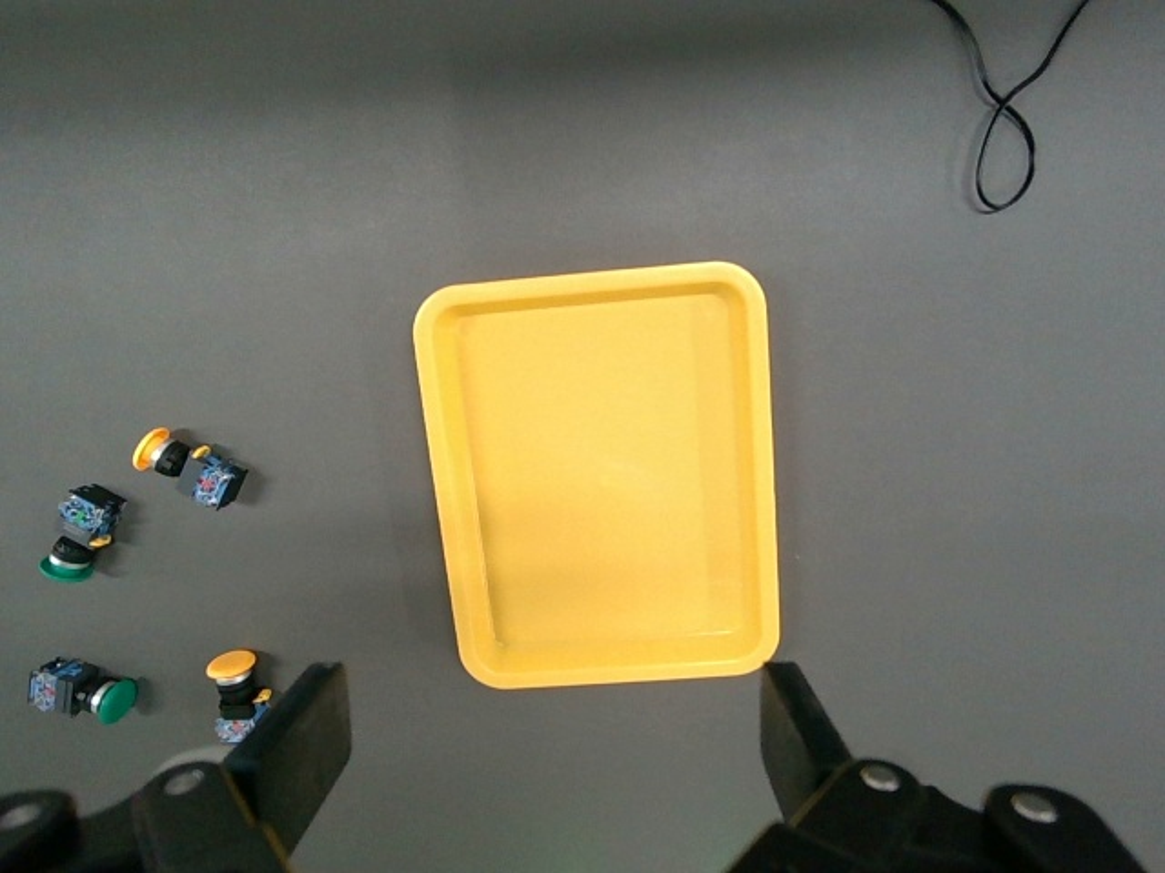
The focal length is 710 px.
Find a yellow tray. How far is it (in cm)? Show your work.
Location: (596, 401)
Opposite edges: (587, 272), (612, 681)
Size in the image = √((612 − 587)² + (681 − 272)²) = 410 px
True size ≈ 33.4 cm
Distance = focal length × true size / size in the image = 710 × 33.4 / 410 = 57.8 cm
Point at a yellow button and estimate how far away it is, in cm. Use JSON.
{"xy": [232, 664], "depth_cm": 61.5}
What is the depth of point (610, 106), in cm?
52.3
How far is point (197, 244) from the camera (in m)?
0.56
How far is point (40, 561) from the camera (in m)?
0.63
